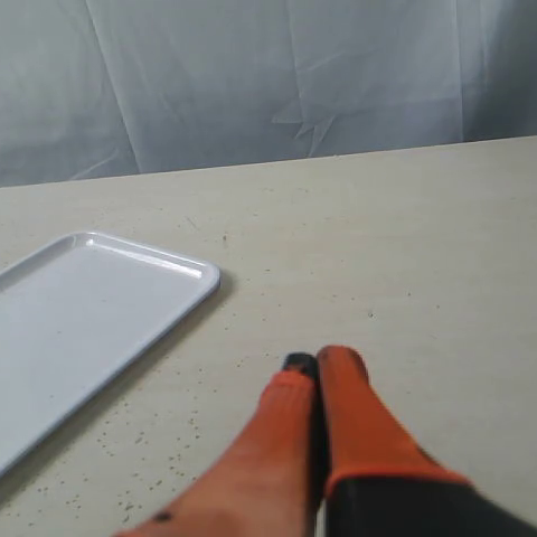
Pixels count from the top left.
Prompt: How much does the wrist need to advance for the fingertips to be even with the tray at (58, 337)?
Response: 25.7cm

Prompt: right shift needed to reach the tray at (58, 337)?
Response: nope

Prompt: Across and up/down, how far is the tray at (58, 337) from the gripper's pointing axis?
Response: left by 18.3cm; down by 12.9cm

